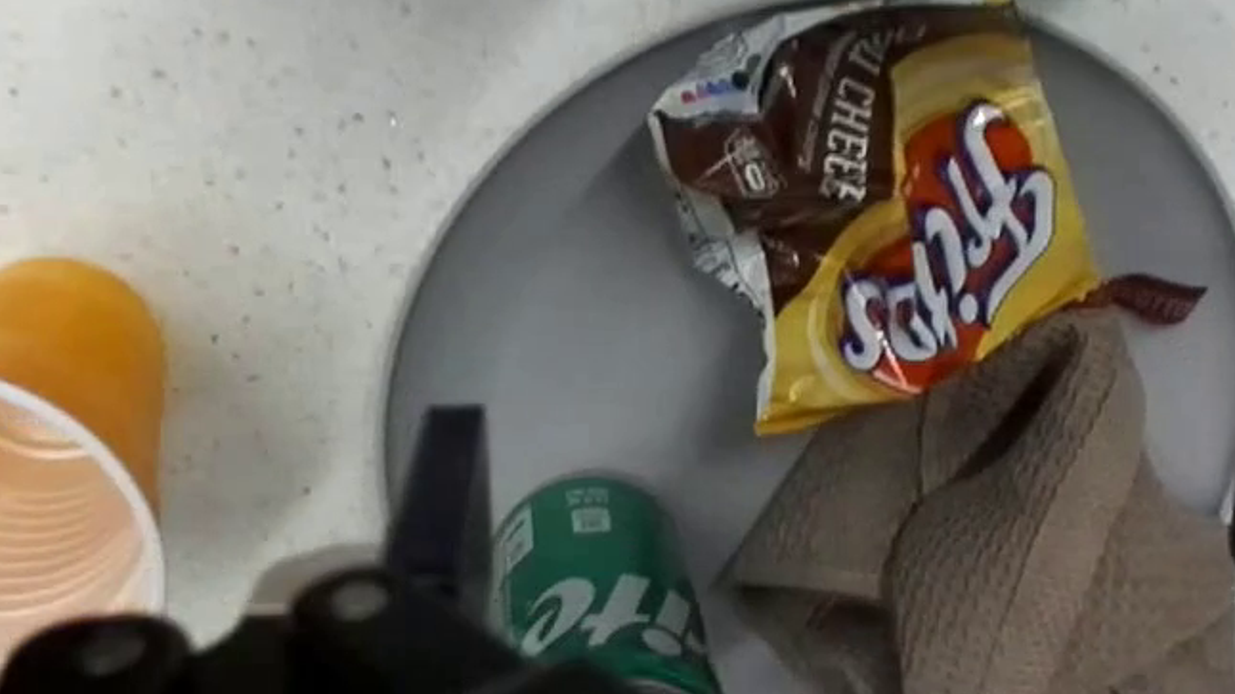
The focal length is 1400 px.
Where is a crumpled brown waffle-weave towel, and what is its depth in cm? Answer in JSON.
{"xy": [1027, 559], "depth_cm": 36.3}
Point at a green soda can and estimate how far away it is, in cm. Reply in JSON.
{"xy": [610, 591], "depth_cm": 35.0}
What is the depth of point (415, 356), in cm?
38.9
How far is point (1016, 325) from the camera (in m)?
0.388
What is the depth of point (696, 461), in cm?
42.0
